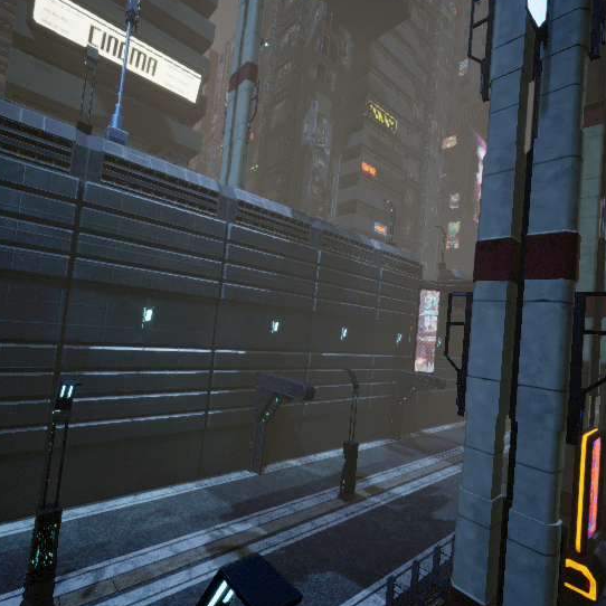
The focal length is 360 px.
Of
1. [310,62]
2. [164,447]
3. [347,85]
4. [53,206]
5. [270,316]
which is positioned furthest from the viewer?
[347,85]

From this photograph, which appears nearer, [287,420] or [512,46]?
[512,46]

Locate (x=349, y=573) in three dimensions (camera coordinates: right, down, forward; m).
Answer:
(1.43, 8.38, 11.05)

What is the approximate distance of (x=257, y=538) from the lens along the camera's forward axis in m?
12.3

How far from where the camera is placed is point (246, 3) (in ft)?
71.8

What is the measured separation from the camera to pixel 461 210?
5773 cm

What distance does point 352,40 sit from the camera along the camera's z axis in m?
37.9

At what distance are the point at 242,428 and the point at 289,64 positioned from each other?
38857mm

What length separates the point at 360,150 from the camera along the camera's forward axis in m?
38.7

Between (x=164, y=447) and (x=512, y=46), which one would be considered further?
(x=164, y=447)

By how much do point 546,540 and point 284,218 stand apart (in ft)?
54.2

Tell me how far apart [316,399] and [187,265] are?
35.6 ft

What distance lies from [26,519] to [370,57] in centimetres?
4609

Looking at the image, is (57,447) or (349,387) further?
(349,387)

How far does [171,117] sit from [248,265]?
17.9 m

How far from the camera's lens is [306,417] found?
2066 centimetres

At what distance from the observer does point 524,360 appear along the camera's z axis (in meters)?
8.66

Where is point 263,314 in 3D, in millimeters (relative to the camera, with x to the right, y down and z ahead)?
(-2072, 621, 18447)

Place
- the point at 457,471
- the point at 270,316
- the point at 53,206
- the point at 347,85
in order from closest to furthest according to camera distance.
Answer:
the point at 53,206 → the point at 270,316 → the point at 457,471 → the point at 347,85

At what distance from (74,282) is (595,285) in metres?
22.0

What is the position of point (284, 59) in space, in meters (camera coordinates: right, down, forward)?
(-1.97, -25.39, 37.63)

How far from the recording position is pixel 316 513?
46.9 ft

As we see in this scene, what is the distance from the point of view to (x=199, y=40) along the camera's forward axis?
28523mm
